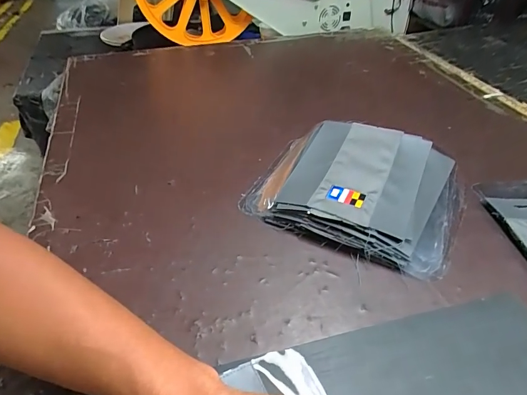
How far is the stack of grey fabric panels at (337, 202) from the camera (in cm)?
54.8
